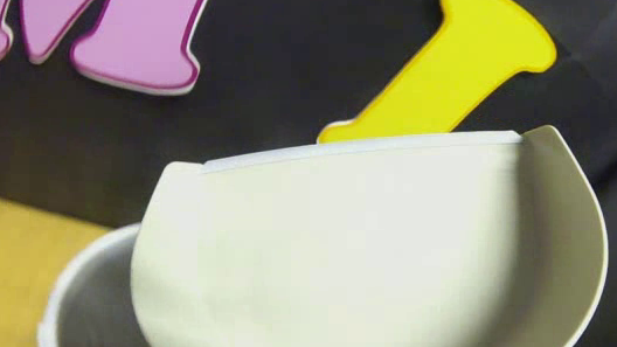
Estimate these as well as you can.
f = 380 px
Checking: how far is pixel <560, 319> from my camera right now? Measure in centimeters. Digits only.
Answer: 11.1
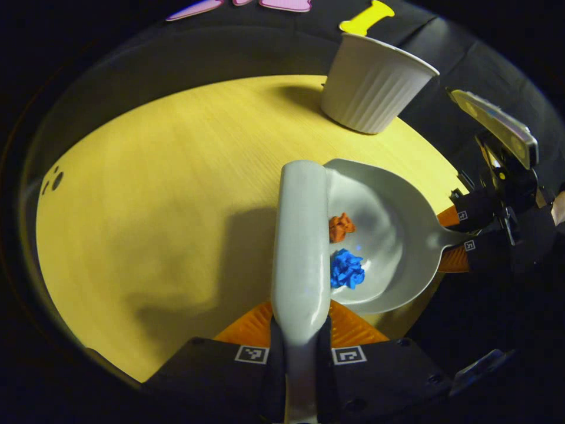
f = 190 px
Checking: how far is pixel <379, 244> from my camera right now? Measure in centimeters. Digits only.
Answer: 21.5
